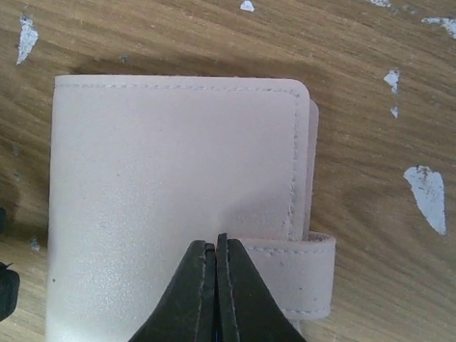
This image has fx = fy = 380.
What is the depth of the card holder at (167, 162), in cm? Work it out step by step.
True size ~ 7.6 cm
Opposite edges: (49, 218), (308, 223)
Size in pixels = sqrt((308 - 49)**2 + (223 - 218)**2) = 259 px
Depth = focal length * true size / size in pixels = 380 * 7.6 / 259 = 11.2 cm
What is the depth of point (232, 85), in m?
0.103
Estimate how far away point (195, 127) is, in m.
0.104
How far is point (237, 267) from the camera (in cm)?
7.6
